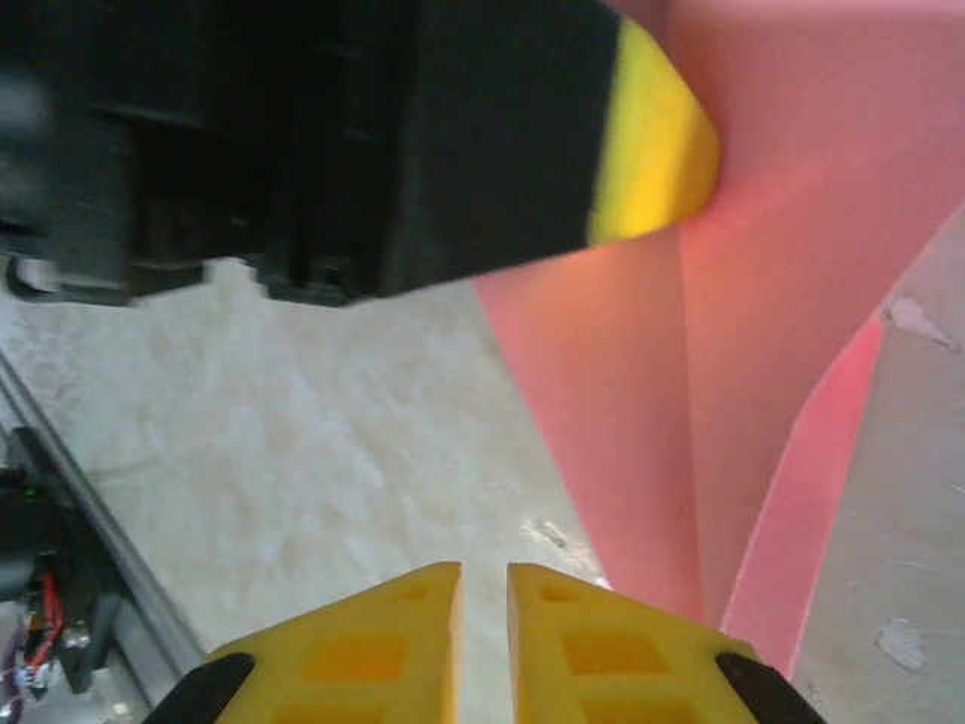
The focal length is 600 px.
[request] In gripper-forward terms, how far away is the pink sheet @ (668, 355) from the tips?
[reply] Approximately 4.7 centimeters.
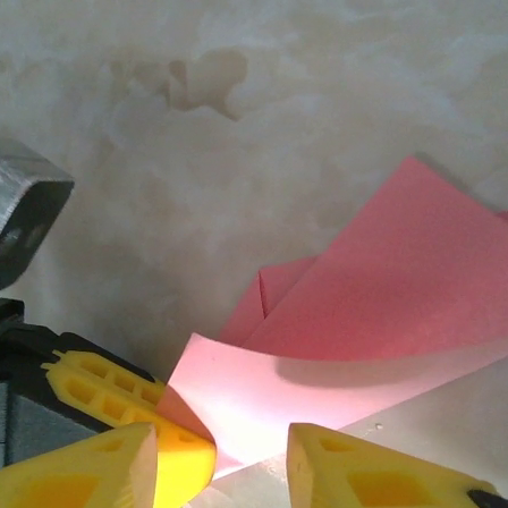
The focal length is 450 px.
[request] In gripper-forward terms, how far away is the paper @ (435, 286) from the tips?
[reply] Approximately 4.8 centimeters.
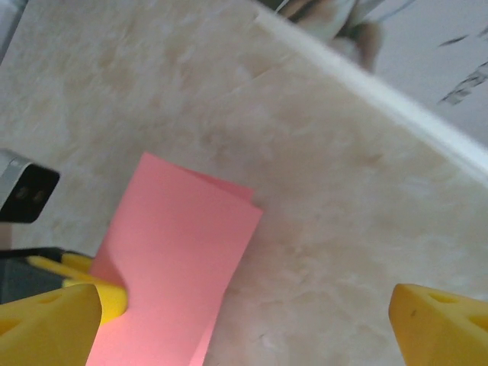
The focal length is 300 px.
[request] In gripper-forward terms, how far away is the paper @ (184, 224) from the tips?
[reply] Approximately 9.9 centimeters.
